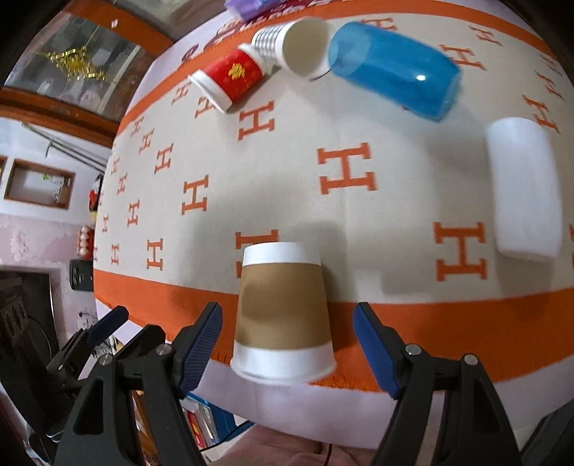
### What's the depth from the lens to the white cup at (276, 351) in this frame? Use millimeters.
112 mm

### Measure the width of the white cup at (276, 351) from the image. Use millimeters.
55 mm

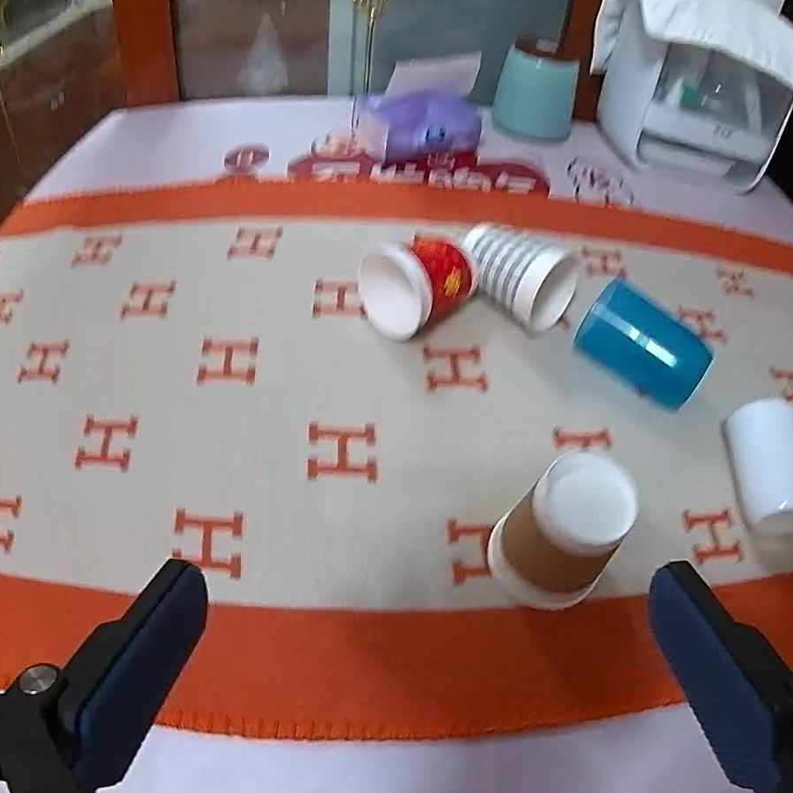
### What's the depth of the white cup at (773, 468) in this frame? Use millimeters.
325 mm

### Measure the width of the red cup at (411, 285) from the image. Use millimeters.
90 mm

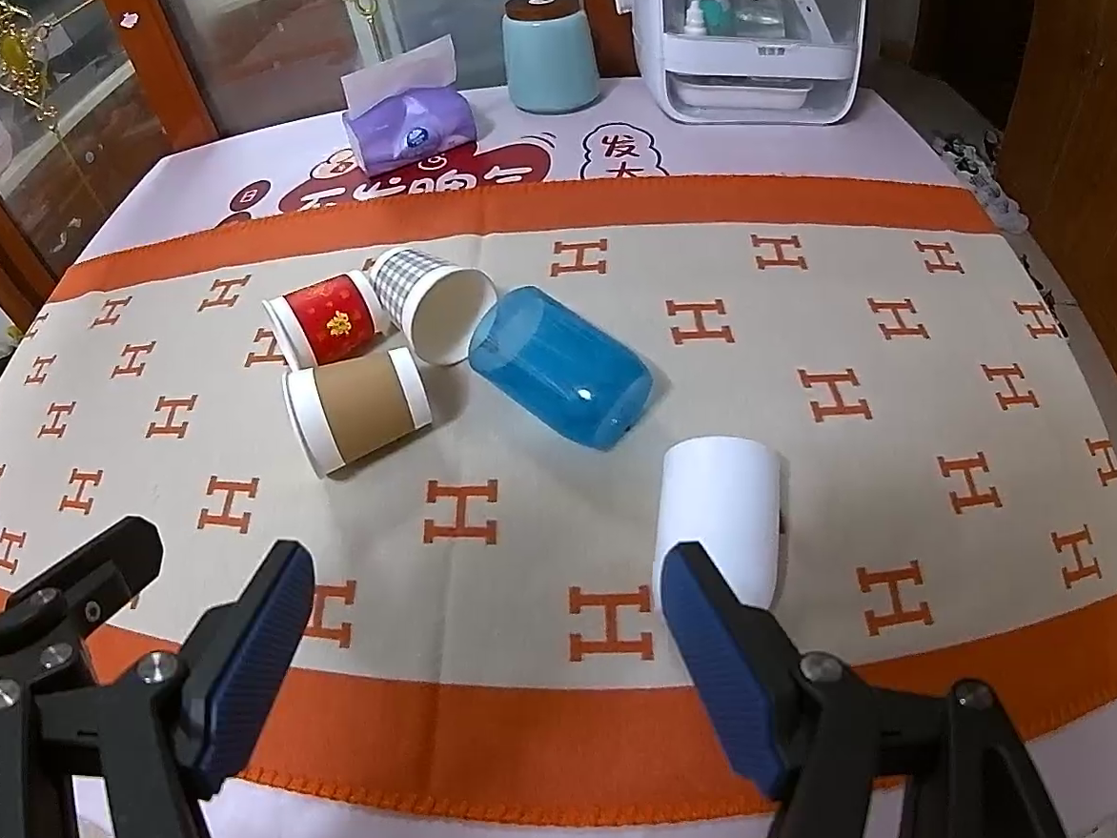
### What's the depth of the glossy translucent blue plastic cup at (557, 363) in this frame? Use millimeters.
339 mm

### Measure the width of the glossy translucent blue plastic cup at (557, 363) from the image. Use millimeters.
64 mm

